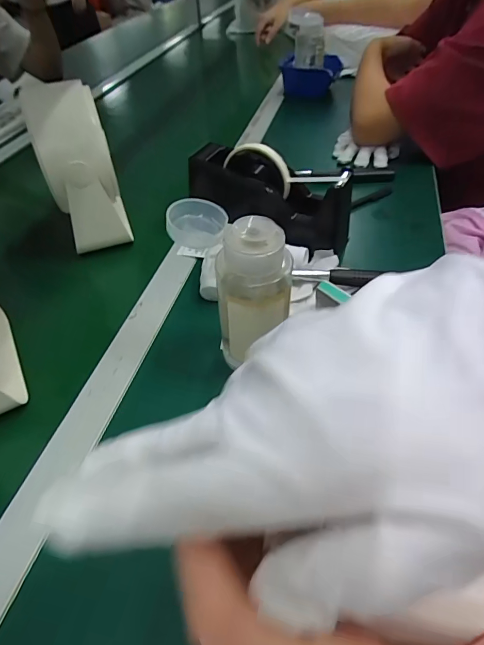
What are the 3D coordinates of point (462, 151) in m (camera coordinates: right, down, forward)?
(0.346, -0.269, 0.625)

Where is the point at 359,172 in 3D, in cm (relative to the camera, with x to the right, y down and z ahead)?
(18.0, -22.9, 60.8)

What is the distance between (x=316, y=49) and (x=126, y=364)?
0.766 m

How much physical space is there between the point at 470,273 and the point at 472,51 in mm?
560

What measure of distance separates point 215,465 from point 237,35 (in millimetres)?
1424

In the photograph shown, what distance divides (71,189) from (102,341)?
0.214m

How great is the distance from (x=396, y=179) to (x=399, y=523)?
589 millimetres

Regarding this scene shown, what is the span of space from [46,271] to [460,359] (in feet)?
1.679

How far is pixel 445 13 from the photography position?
0.684 metres

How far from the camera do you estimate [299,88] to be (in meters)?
0.839

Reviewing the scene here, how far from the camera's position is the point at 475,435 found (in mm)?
101

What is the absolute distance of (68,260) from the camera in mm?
513

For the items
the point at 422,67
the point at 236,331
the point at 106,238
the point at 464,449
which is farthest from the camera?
the point at 422,67

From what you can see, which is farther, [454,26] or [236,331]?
[454,26]

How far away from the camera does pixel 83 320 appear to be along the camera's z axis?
548 mm

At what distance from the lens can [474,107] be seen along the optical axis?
56.5 cm

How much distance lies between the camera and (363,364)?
0.115 meters

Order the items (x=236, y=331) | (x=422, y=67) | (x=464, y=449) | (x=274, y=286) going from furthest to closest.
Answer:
(x=422, y=67) → (x=236, y=331) → (x=274, y=286) → (x=464, y=449)

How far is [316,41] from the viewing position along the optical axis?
775mm

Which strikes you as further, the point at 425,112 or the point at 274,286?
the point at 425,112

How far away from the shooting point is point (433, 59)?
0.544 metres

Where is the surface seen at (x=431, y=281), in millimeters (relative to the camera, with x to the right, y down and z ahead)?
(63, -13, 132)

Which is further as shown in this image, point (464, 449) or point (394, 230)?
point (394, 230)
